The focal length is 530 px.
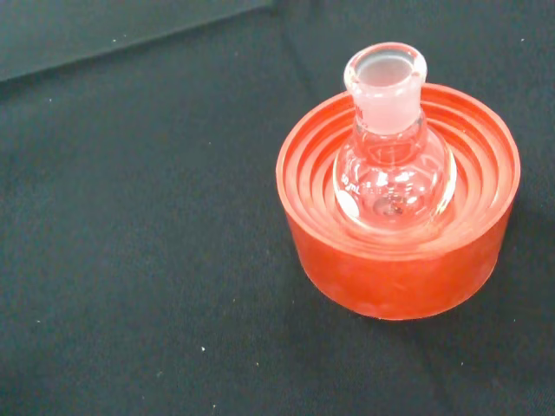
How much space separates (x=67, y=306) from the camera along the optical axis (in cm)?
25.9

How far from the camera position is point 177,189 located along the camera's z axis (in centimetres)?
29.1

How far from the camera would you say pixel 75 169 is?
315 millimetres

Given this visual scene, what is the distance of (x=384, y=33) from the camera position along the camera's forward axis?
33.9cm

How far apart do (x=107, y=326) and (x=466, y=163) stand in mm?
175

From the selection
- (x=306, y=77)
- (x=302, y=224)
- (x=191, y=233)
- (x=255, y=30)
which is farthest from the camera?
(x=255, y=30)

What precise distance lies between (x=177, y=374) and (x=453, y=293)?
0.12 m

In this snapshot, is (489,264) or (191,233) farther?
(191,233)

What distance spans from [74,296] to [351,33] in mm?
231

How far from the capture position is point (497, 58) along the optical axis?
1.008 ft

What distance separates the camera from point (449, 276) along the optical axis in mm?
200

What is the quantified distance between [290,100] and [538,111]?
13.5 cm

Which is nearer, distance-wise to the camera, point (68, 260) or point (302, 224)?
point (302, 224)

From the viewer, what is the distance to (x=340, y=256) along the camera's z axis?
7.71 inches

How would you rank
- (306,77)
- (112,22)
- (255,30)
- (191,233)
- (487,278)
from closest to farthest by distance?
(487,278)
(191,233)
(306,77)
(255,30)
(112,22)

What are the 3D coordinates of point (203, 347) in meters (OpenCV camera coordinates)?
(-0.033, 0.061, 0.233)

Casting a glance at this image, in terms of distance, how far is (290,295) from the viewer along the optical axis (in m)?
0.24

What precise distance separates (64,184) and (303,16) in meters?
0.19

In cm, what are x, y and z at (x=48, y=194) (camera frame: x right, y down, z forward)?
(-13.3, -0.8, 30.7)

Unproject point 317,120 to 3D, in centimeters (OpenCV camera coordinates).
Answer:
(1.7, -4.0, 23.5)

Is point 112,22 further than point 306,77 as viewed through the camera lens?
Yes

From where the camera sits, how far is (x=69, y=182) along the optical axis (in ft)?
1.02
